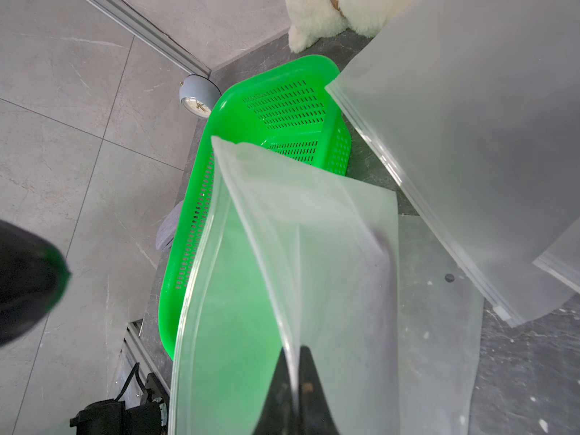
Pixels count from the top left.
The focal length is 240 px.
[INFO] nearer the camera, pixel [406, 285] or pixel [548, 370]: Pixel [548, 370]
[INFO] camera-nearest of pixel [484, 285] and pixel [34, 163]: Pixel [484, 285]
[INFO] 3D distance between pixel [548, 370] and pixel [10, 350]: 92.0 cm
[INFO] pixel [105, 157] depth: 63.1 cm
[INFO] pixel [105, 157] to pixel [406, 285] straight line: 72.7 cm
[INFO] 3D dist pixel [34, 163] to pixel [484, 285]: 81.2 cm
